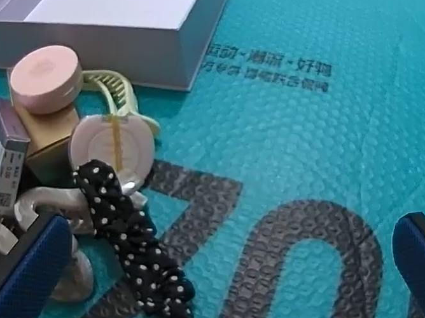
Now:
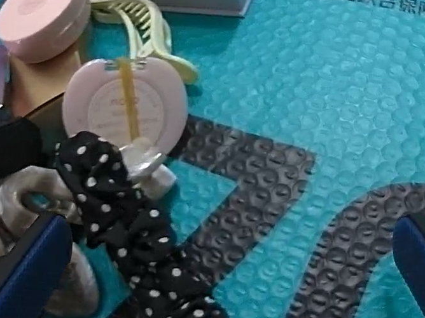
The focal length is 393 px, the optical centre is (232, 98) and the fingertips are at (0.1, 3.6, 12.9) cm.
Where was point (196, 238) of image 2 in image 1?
[163, 240]
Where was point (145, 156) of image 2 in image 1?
[128, 181]
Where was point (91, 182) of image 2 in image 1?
[103, 190]
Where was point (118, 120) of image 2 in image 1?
[108, 158]
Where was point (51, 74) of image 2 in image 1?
[52, 124]
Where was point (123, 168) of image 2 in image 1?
[118, 185]
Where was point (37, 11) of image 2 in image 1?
[46, 75]
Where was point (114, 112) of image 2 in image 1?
[105, 151]
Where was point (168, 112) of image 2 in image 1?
[142, 154]
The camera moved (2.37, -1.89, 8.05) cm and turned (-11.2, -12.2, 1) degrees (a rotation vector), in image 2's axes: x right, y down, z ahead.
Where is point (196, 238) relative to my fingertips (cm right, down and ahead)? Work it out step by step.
In image 1: (163, 240)
Lens distortion: significant, but it mostly cancels in the depth
With the camera's turn undone = (163, 240) rotated by (11.2, 12.2, -1) degrees = (251, 157)
Disparity in y = 157 - 238 = -81 px
Pixels from centre = 157 - 98 = 59 px
Depth = (focal length * move down - pixels from centre * move ahead) / disparity = (393 * (-1.89) - 59 * 8.05) / (-81) = (-742.77 - 474.95) / (-81) = -1217.72 / (-81) = 15.0 cm
Right of the camera ~ -1.4 cm
Down from the camera ~ 5.7 cm
From the fingertips = (right, down, depth) - fingertips = (-1.4, 5.7, 15.0) - (0.1, 3.6, 12.9) = (-1.5, 2.1, 2.1) cm
Between the fingers? no
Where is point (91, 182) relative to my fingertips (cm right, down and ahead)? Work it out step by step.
In image 1: (103, 190)
Lens distortion: significant, but it mostly cancels in the depth
With the camera's turn undone = (103, 190) rotated by (11.2, 12.2, -1) degrees = (194, 110)
Disparity in x = 194 - 91 = 103 px
Pixels from centre = 194 - 232 = -38 px
Depth = (focal length * move right - pixels from centre * move ahead) / disparity = (393 * 2.37 - (-38) * 8.05) / 103 = (931.41 - (-305.9)) / 103 = 1237.31 / 103 = 12.0 cm
Right of the camera ~ -4.6 cm
Down from the camera ~ 2.7 cm
From the fingertips = (right, down, depth) - fingertips = (-4.6, 2.7, 12.0) - (0.1, 3.6, 12.9) = (-4.7, -0.9, -0.9) cm
Between the fingers? maybe
